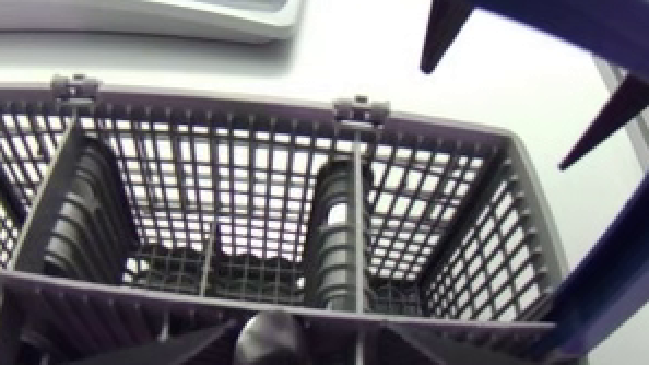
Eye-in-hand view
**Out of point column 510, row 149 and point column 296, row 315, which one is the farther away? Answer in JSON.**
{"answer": "point column 510, row 149"}

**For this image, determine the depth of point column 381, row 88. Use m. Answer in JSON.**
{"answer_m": 0.359}

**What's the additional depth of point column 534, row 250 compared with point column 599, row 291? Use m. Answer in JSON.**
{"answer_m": 0.044}

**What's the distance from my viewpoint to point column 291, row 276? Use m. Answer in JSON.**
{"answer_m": 0.230}

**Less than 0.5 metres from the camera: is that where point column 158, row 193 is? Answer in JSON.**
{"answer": true}

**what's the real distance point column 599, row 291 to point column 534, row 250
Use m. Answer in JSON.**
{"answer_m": 0.044}

